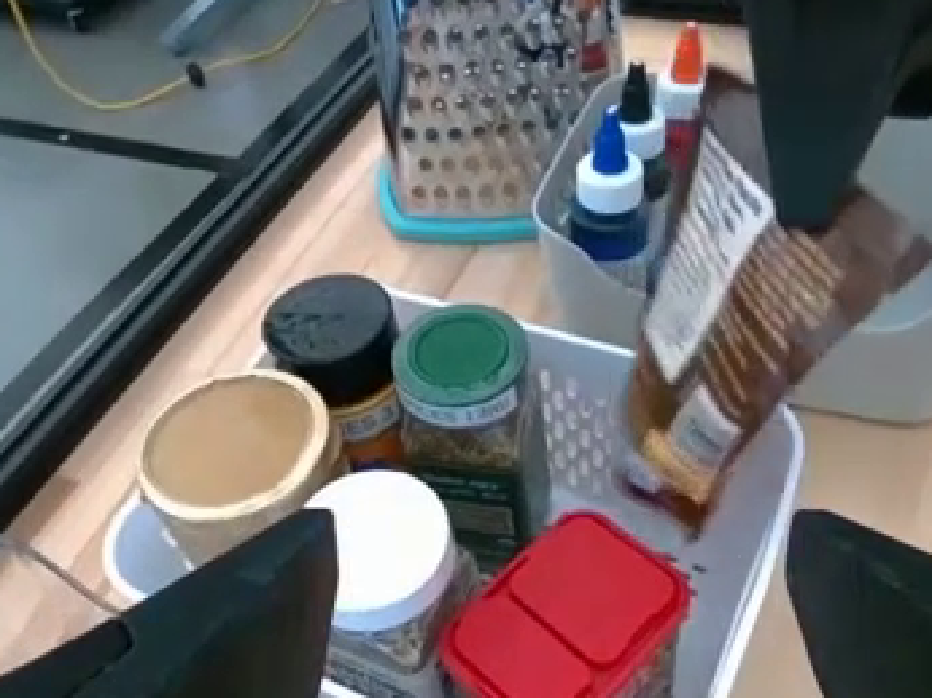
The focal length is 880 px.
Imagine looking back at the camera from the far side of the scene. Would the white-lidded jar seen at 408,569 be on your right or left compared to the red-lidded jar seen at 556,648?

Right.

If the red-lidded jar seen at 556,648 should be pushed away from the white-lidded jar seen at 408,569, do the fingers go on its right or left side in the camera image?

Left.

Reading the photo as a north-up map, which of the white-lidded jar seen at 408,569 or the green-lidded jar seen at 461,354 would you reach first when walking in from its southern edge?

The white-lidded jar.

